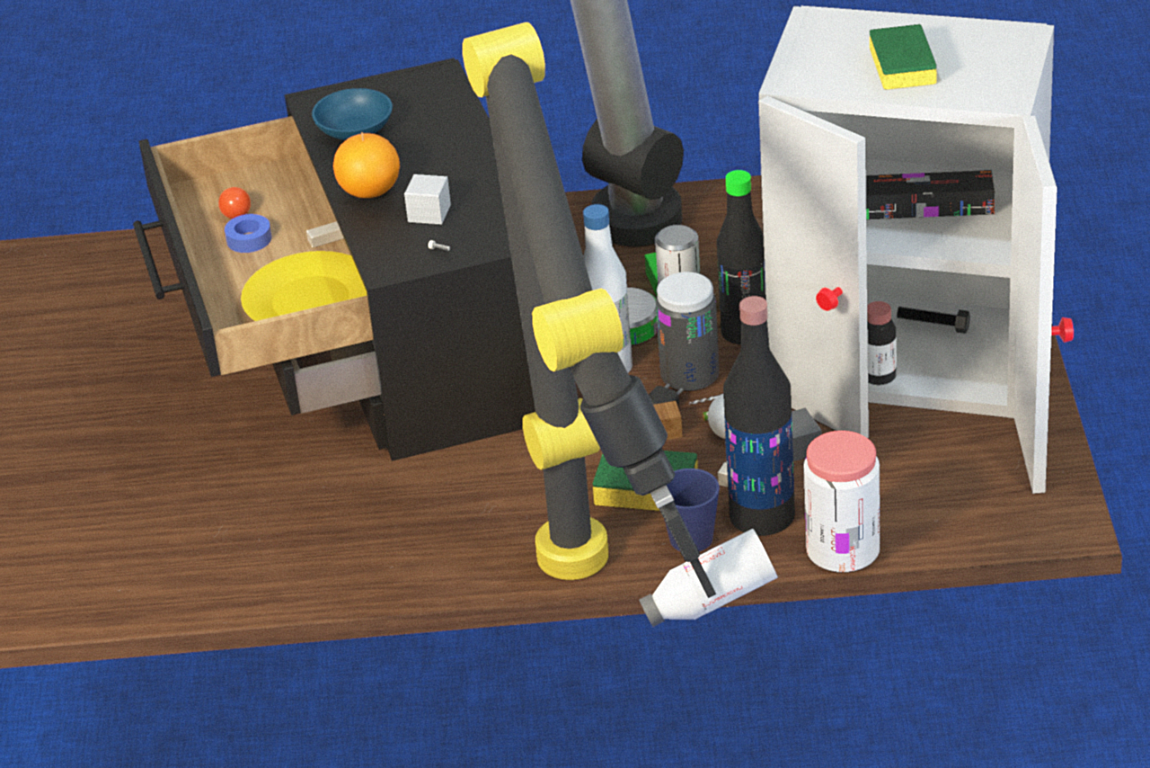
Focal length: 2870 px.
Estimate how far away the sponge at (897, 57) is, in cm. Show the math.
True size ≈ 6.6 cm
Endpoints: (873, 60), (932, 53)
Apparent size = √((932 − 873)² + (60 − 53)²) = 59 px
Distance = focal length × true size / apparent size = 2870 × 6.6 / 59 = 321.1 cm
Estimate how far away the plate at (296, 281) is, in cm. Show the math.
True size ≈ 14.1 cm
Endpoints: (241, 295), (356, 268)
Apparent size = √((356 − 241)² + (295 − 268)²) = 118 px
Distance = focal length × true size / apparent size = 2870 × 14.1 / 118 = 342.9 cm
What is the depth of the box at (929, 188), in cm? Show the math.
True size ≈ 5.2 cm
Endpoints: (929, 173), (930, 216)
Apparent size = √((930 − 929)² + (216 − 173)²) = 43 px
Distance = focal length × true size / apparent size = 2870 × 5.2 / 43 = 347.1 cm
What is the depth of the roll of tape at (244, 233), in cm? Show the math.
True size ≈ 5.5 cm
Endpoints: (225, 237), (270, 229)
Apparent size = √((270 − 225)² + (237 − 229)²) = 46 px
Distance = focal length × true size / apparent size = 2870 × 5.5 / 46 = 343.2 cm
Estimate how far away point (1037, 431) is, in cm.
325.0
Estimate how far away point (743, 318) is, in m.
3.132
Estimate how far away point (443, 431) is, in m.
3.438
